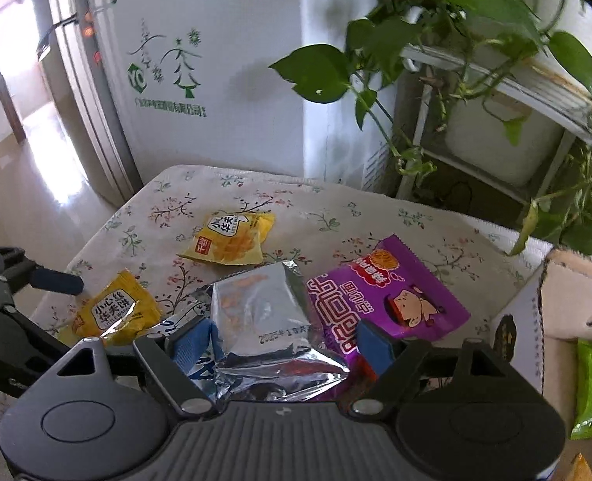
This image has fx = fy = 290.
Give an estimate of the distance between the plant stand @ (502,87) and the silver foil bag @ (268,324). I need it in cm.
Around 23.4 cm, point to point.

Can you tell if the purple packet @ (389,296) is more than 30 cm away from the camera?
no

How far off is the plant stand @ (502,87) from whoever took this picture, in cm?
That's 15.6 cm.

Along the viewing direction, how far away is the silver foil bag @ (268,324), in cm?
Close to 13.3 cm.

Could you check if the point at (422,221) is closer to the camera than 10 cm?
no

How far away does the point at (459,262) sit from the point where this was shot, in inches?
Its depth is about 9.2 in.

